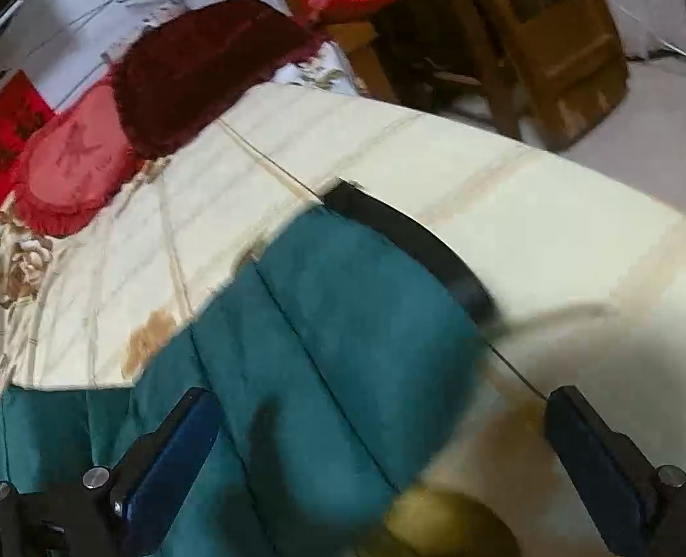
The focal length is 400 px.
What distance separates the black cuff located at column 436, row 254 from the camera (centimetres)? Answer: 13.5 cm or so.
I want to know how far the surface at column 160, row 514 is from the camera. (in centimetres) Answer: Around 7.1 cm.
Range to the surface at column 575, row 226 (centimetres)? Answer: The surface at column 575, row 226 sits about 15.5 cm away.
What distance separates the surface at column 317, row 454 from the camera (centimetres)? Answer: 12.2 cm, roughly.
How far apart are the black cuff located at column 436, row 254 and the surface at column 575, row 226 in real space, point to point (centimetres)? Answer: 7.5 cm
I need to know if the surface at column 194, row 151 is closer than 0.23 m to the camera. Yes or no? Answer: No
